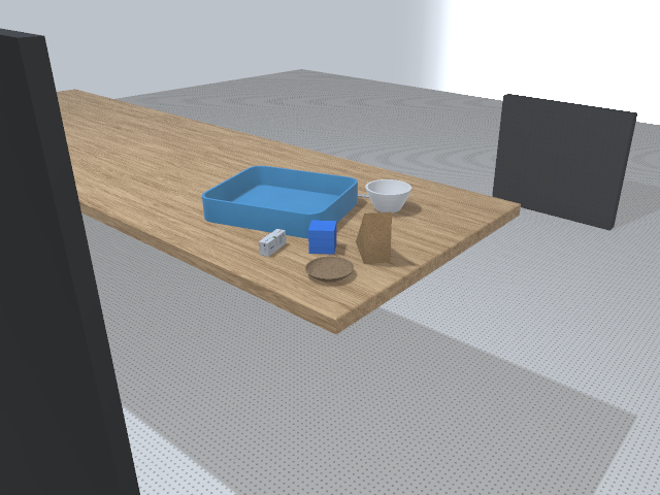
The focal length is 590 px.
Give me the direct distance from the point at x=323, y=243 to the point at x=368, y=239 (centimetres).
9.4

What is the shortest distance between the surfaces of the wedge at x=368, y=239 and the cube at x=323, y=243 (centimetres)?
3.7

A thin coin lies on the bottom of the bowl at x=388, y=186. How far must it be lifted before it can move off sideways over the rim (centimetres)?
4.6

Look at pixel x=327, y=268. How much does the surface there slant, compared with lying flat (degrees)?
2

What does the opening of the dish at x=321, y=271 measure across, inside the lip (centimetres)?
7.9

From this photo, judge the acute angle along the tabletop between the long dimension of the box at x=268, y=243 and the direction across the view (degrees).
64

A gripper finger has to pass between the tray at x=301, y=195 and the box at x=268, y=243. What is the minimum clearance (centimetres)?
3.3

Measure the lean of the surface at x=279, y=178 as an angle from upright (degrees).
0

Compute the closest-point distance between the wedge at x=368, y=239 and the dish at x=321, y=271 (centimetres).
2.9

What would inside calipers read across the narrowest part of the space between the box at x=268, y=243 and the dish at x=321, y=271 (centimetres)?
8.8

